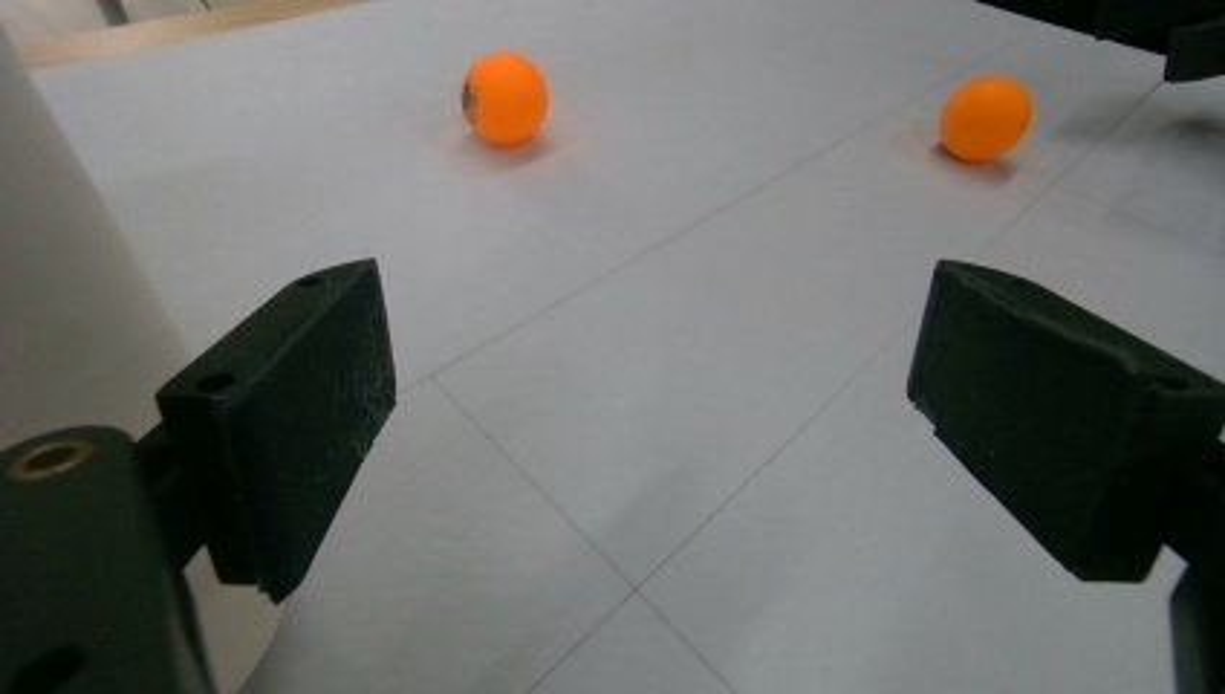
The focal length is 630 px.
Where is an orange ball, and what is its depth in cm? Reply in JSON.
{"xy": [989, 111], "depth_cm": 29.9}
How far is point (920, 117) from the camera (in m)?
0.359
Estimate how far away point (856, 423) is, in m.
0.199
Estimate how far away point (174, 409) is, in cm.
6.3
